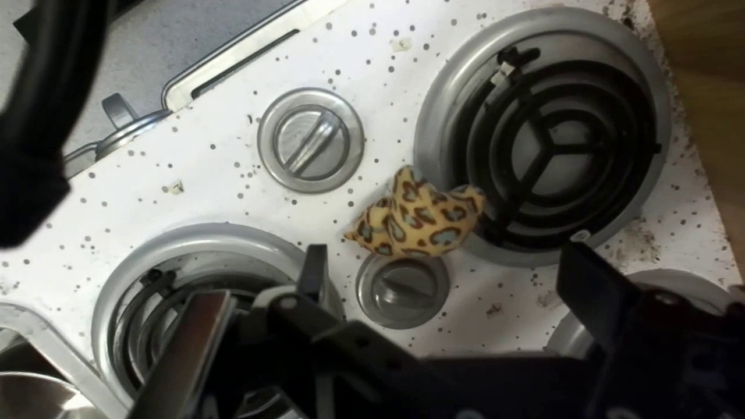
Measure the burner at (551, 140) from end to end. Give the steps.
Physical size ~ 12.8 cm
Opposite edges: (487, 27), (607, 239)
Apparent size = sqrt((607 - 487)**2 + (239 - 27)**2) = 244 px
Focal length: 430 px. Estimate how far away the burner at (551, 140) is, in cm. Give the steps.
Depth = focal length * physical size / apparent size = 430 * 12.8 / 244 = 22.6 cm
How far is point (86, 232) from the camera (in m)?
0.223
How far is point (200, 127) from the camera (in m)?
0.213
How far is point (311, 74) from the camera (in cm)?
20.9
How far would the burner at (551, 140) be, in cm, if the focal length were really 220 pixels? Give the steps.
Depth = focal length * physical size / apparent size = 220 * 12.8 / 244 = 11.5 cm
